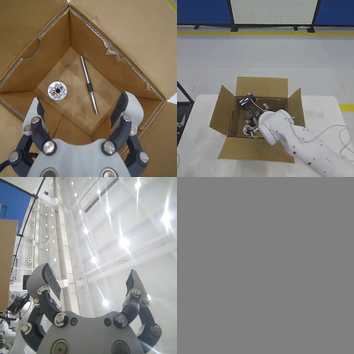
depth to the round metal disc at 57,90: 24.5 cm
range to the slim metal rod at 89,84: 29.9 cm
the surface at 124,48 camera distance: 16.5 cm
the surface at 26,76 depth estimate: 18.6 cm
